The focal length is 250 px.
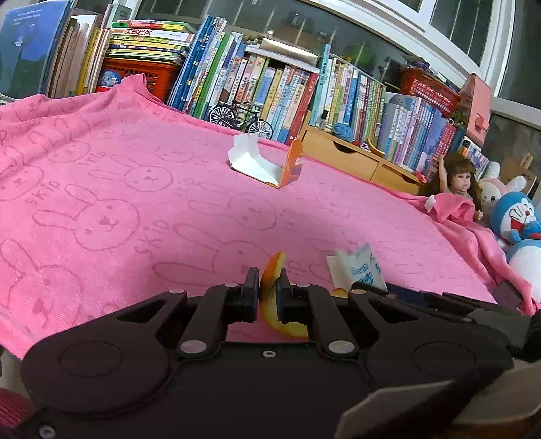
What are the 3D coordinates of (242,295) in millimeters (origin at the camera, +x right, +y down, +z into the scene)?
(-11, 34, 101)

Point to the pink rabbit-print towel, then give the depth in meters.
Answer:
[135, 203], 0.232 meters

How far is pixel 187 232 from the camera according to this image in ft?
0.742

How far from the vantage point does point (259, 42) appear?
576 mm

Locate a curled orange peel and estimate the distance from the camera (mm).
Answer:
[276, 270], 138 mm

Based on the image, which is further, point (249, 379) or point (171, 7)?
point (171, 7)

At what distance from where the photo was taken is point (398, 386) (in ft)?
0.132

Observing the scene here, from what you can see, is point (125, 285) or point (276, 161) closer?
point (125, 285)

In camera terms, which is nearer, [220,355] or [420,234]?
[220,355]

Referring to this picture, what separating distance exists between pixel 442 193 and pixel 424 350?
72.1cm

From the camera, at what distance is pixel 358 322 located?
0.080 m

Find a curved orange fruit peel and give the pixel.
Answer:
(272, 287)

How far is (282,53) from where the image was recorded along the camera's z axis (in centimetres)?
57.4

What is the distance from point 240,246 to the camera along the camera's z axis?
23.9cm

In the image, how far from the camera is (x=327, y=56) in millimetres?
581

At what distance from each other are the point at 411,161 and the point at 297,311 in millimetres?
782

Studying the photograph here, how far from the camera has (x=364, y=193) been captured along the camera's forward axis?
0.568 metres

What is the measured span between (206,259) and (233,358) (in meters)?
0.156

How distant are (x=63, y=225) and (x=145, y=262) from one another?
0.087 meters

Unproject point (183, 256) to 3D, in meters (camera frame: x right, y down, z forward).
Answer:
(-0.070, 0.036, 0.200)
